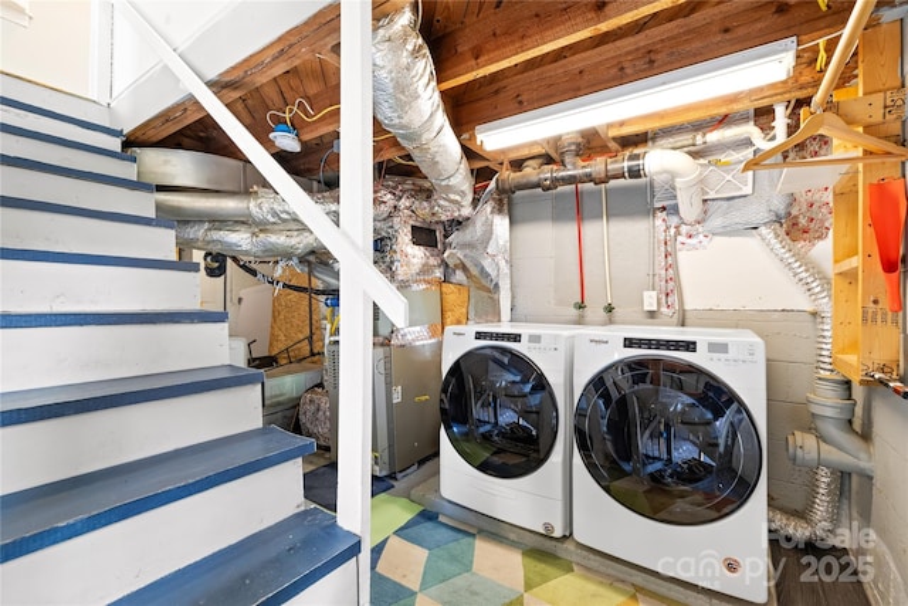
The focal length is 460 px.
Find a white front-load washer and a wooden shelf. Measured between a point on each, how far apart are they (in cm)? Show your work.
White front-load washer: pixel (507, 422), depth ≈ 209.3 cm
Wooden shelf: pixel (859, 240), depth ≈ 159.3 cm
Difference in the image plane ≈ 140.0 cm
Depth difference = 209.3 − 159.3 = 50.0 cm
Total distance = √(difference in the image plane² + depth difference²) = √(140.0² + 50.0²) = 148.7 cm
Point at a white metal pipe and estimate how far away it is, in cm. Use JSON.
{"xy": [606, 243], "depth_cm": 263.2}
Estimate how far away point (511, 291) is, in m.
2.966
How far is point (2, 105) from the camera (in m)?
1.885
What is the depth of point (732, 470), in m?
1.647
